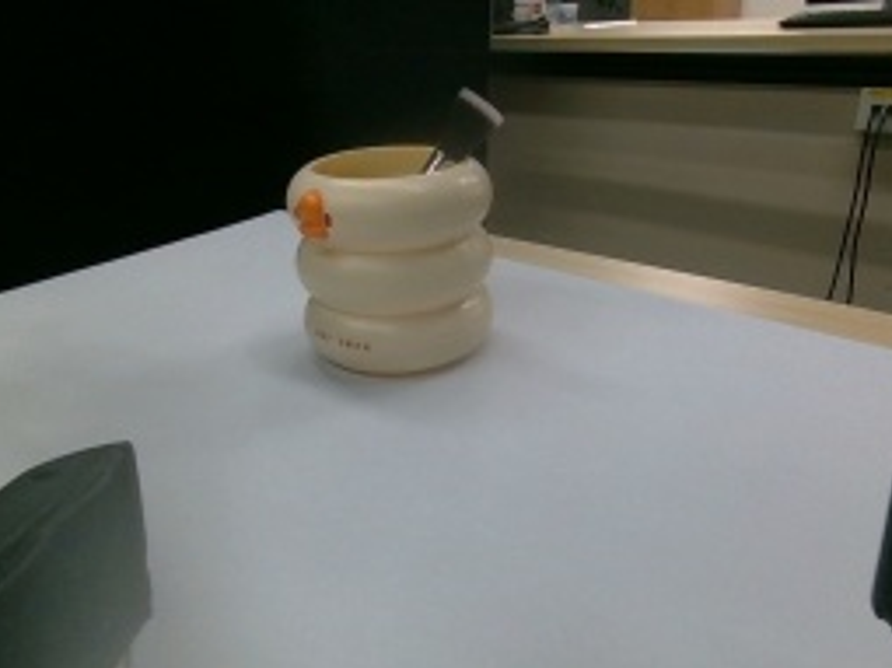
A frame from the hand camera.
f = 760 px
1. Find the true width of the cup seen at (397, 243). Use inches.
3.8
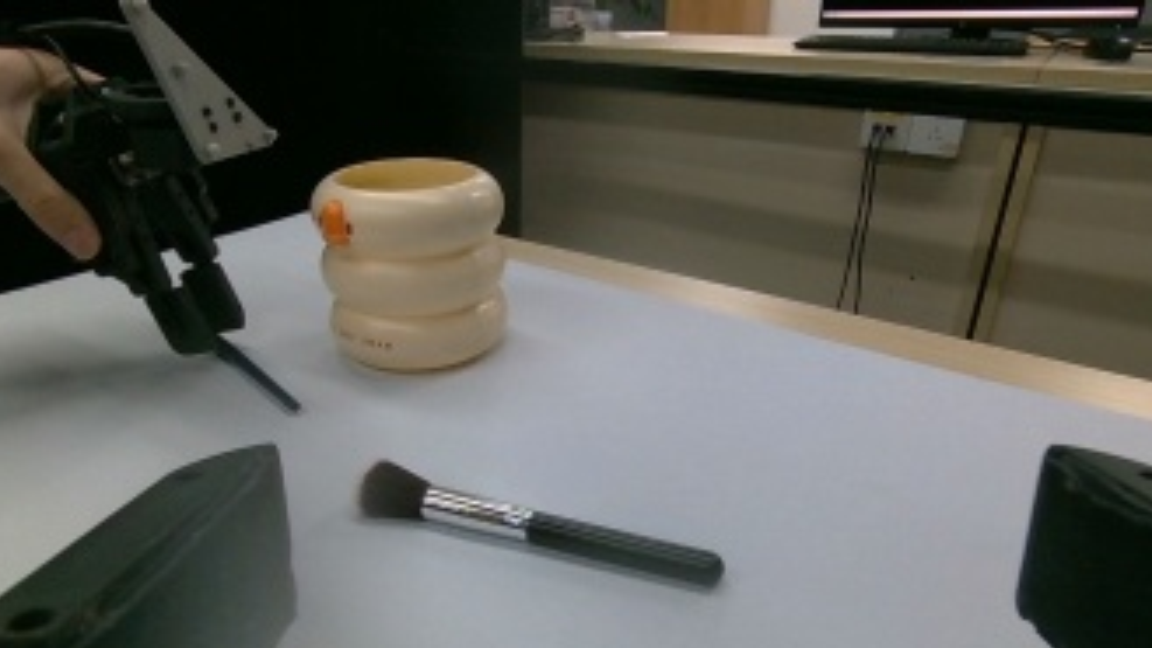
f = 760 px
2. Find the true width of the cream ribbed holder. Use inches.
3.7
